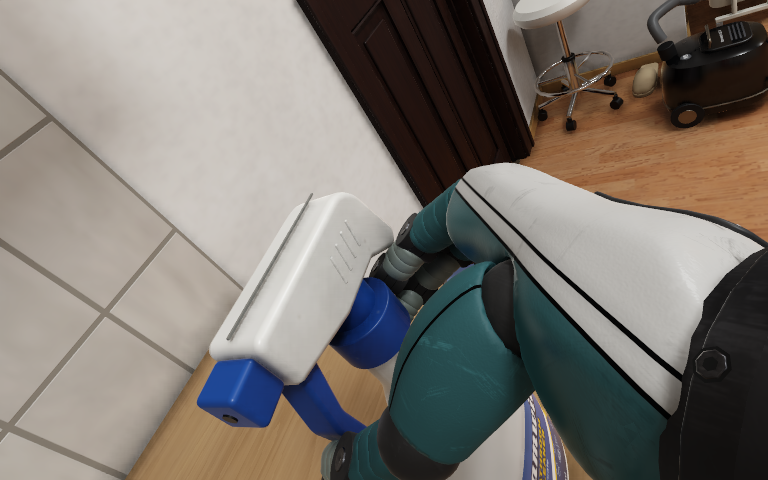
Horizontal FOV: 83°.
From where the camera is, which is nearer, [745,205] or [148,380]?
[148,380]

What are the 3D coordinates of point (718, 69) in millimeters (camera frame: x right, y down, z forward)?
(1190, -607, 1552)

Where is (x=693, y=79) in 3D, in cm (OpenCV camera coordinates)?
(113.8, -59.0, 160.4)

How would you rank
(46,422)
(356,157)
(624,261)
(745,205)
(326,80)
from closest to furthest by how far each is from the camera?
(624,261) → (46,422) → (326,80) → (356,157) → (745,205)

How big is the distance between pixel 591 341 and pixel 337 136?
961 mm

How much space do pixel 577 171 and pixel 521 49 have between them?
749 mm

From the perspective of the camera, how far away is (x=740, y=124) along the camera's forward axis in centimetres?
161.5

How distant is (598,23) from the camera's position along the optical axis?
2.079 m

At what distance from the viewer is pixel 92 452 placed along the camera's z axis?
53.8 centimetres

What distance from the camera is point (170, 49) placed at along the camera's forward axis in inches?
26.60

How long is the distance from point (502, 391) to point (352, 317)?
83 millimetres

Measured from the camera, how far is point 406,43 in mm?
1402

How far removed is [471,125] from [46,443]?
1646 millimetres

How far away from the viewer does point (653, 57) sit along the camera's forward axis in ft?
6.874

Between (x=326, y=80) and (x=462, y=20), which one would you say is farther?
(x=462, y=20)

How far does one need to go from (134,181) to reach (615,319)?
680 millimetres

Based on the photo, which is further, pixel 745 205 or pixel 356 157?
pixel 745 205

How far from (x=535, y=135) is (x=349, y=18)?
1.341 meters

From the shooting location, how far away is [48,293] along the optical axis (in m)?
0.516

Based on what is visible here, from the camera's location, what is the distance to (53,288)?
1.708ft

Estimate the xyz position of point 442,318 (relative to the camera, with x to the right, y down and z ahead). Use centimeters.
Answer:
(1.2, 1.7, 9.2)

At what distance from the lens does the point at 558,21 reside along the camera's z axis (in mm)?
1905

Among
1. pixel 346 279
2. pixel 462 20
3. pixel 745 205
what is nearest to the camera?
pixel 346 279
